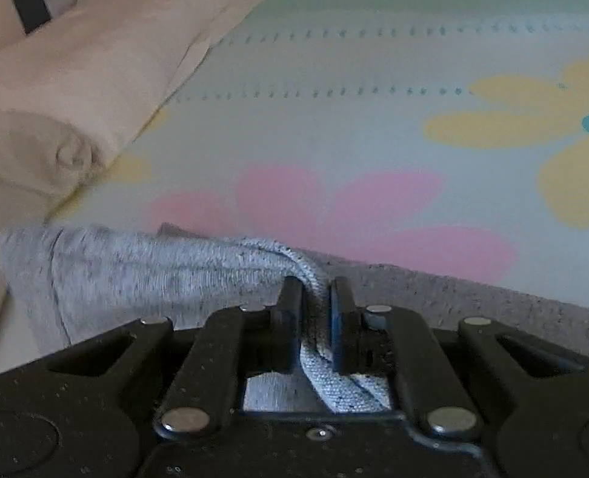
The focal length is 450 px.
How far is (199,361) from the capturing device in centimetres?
8.0

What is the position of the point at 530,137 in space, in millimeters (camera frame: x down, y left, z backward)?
(-93, -226, -386)

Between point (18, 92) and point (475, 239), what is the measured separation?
532 millimetres

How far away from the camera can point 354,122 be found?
0.45 m

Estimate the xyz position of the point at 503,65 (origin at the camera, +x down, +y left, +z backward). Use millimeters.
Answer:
(-203, -251, -475)

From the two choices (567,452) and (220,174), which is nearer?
(567,452)

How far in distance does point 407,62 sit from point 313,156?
0.20m

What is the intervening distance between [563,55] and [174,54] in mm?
524

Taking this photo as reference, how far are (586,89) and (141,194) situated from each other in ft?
1.64

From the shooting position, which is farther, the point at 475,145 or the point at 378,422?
the point at 475,145

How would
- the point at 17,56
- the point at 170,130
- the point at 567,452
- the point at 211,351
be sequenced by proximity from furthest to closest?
the point at 17,56 > the point at 170,130 > the point at 211,351 > the point at 567,452

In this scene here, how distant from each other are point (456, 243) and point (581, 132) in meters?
0.20

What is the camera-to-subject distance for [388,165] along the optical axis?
1.294ft

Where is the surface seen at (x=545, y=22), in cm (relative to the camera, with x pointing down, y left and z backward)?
(-31.0, -36.9, -53.8)

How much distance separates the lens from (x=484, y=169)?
370mm

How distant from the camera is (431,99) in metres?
0.45

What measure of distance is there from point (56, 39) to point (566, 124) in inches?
28.17

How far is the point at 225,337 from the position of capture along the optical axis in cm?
9.0

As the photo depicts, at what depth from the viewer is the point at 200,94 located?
540 mm

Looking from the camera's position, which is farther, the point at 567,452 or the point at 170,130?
the point at 170,130

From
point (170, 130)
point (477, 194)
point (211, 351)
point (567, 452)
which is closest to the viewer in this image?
point (567, 452)

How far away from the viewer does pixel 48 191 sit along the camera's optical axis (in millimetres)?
413

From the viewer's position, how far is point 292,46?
59.0 cm
